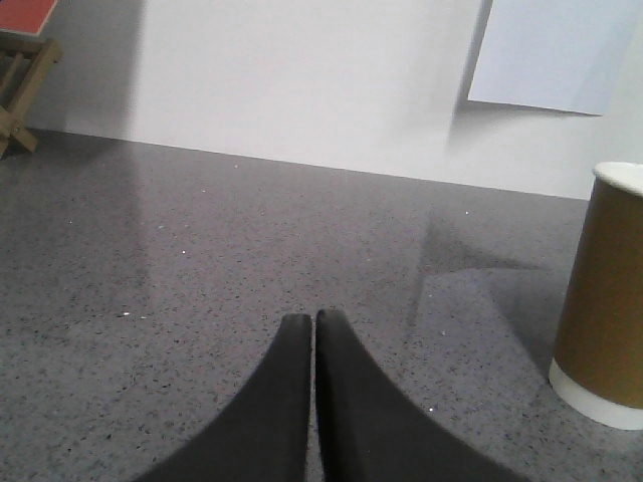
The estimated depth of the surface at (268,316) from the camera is 33 centimetres.
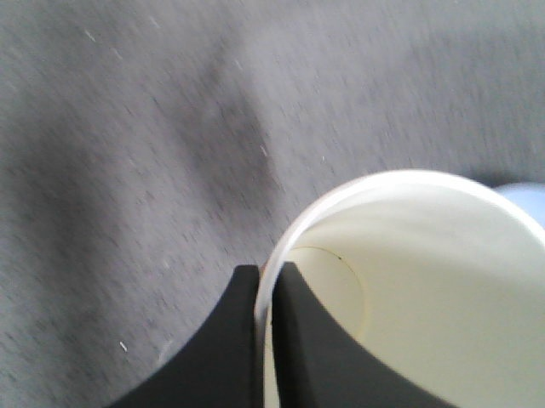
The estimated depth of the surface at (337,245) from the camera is 18 centimetres.
